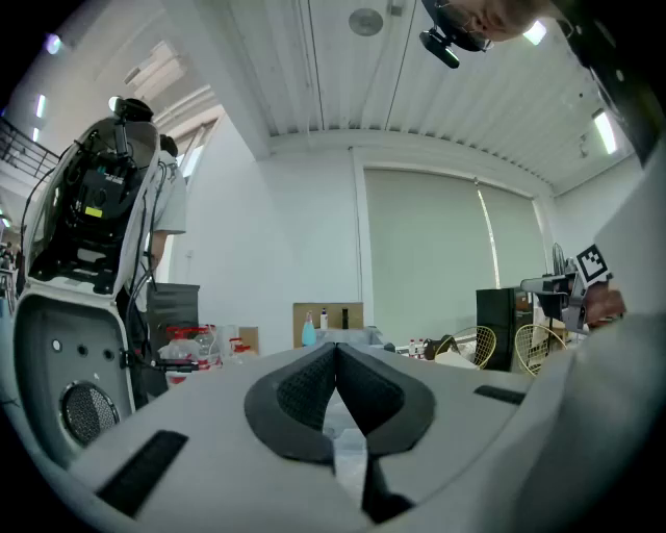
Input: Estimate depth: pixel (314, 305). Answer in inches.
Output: It's roughly 52.2 in from the lens.
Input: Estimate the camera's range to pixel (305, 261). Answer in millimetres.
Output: The camera is 1413 mm from pixel (305, 261).
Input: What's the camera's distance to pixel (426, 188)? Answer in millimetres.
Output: 1666 mm from the camera.
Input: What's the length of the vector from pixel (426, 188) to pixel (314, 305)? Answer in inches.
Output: Just about 72.9 in.
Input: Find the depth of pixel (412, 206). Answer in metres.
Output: That's 1.626 m.
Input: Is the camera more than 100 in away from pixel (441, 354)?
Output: No
